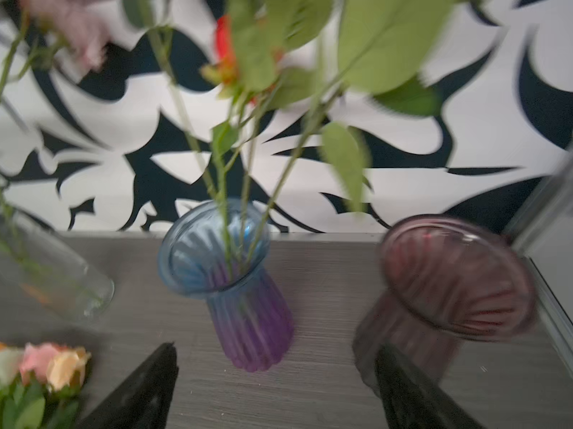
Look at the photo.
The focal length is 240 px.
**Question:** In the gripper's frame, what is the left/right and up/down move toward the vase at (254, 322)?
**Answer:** Go 25 millimeters to the left and 130 millimeters down.

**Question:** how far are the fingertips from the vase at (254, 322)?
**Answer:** It's 184 millimeters.

